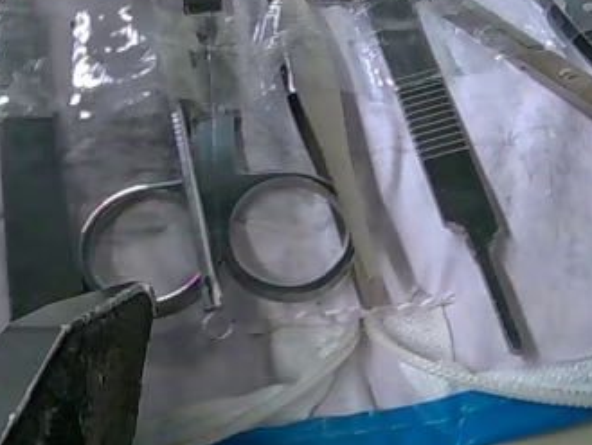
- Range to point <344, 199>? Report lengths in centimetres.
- Roughly 11.5cm.
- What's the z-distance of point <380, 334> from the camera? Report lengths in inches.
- It's roughly 4.0in from the lens.
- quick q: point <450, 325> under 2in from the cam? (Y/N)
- N.
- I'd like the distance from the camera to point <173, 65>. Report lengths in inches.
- 5.3in.
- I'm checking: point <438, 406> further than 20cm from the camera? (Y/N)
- N.
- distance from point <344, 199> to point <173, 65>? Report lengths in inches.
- It comes to 1.8in.
